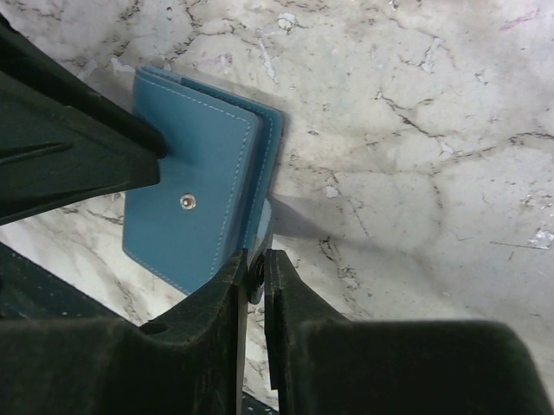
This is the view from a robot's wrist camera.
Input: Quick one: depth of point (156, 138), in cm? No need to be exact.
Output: 17
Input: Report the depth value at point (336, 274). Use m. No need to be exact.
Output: 0.18
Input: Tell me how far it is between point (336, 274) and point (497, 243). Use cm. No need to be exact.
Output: 7
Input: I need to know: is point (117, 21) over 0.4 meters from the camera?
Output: no
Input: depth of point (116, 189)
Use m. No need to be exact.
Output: 0.16
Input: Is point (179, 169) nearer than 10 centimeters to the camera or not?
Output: no
